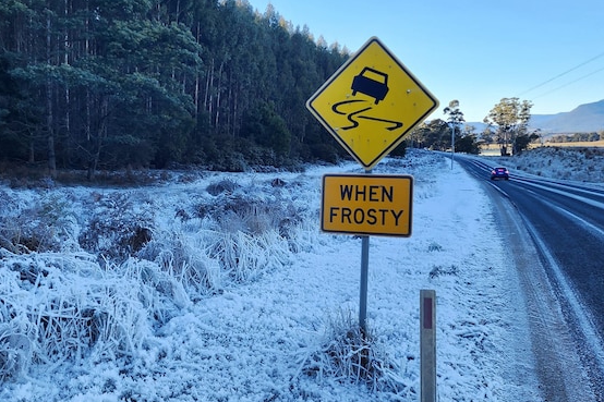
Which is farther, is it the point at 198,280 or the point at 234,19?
the point at 234,19

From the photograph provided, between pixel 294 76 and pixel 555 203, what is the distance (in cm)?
5444

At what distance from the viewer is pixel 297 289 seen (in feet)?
17.8

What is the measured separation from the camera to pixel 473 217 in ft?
42.9

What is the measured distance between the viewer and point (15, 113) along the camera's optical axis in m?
22.1

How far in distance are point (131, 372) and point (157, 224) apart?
5150 millimetres

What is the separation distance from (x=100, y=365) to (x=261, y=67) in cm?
5569

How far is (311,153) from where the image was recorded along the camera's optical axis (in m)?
61.9

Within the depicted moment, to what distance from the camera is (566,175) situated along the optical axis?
39999 millimetres

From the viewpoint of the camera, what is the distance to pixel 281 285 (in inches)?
219

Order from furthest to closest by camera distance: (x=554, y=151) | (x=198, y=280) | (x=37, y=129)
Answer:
(x=554, y=151), (x=37, y=129), (x=198, y=280)

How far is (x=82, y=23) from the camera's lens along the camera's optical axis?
2161 centimetres

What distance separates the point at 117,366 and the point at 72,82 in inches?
840

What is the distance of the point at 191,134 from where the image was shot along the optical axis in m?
37.7

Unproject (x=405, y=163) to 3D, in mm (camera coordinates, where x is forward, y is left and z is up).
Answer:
(53051, -12403, 4443)

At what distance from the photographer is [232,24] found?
4824 cm

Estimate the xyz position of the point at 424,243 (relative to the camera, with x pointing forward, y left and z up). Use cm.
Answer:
(846, -237, -85)

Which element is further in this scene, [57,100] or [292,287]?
[57,100]

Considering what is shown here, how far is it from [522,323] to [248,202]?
752 centimetres

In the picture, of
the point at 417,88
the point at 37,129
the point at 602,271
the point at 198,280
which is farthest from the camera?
the point at 37,129

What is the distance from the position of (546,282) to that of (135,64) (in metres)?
23.7

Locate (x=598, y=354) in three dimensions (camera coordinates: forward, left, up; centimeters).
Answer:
(410, -275, -144)

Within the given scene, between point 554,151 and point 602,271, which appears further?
point 554,151
